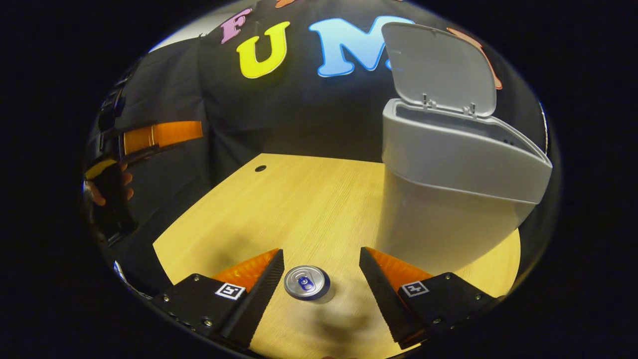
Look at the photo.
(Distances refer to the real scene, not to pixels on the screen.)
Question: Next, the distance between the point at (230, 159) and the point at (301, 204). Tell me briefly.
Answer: About 64.9 cm apart.

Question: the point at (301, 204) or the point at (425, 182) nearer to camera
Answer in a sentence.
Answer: The nearer one is the point at (425, 182).

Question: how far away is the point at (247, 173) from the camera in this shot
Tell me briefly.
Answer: Around 65.4 cm.

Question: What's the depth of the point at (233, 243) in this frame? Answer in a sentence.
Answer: It's 34.8 cm away.

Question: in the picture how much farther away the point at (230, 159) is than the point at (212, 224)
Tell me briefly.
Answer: About 39.9 cm.

